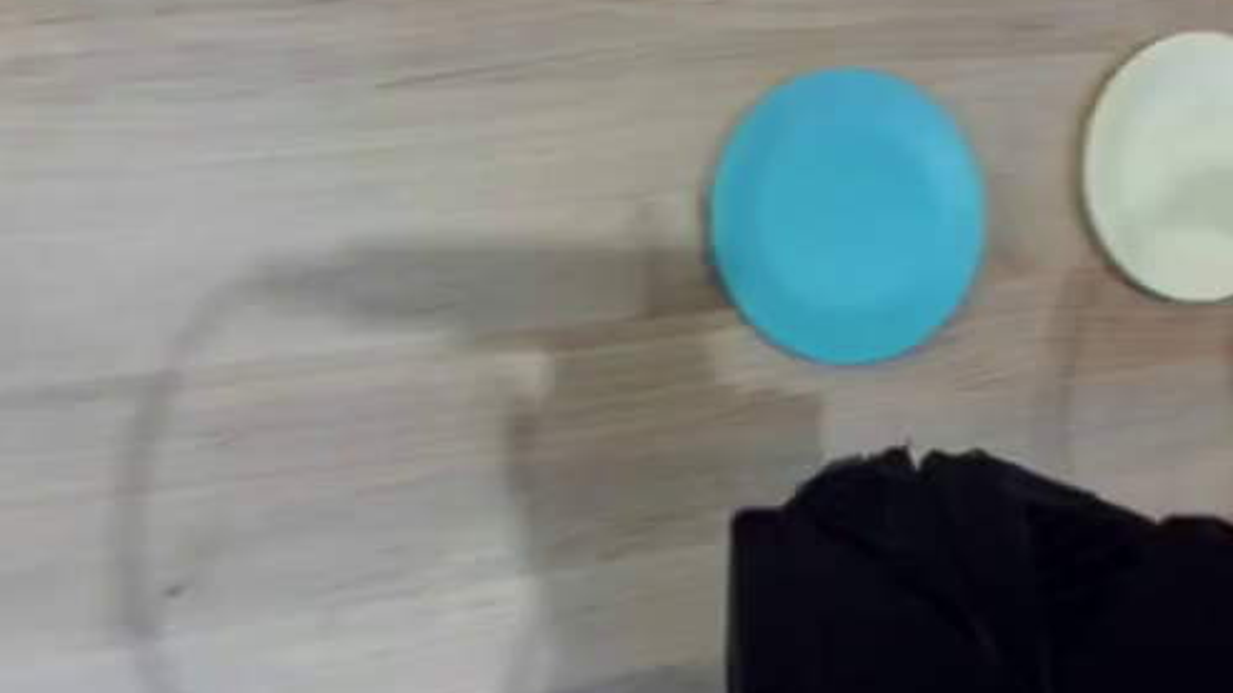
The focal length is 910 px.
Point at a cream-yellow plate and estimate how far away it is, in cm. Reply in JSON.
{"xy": [1201, 141], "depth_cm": 39.8}
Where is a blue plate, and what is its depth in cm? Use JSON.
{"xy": [846, 196], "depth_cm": 36.3}
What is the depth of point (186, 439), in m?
0.32
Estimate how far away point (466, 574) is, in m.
0.34
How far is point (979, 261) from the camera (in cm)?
38.4
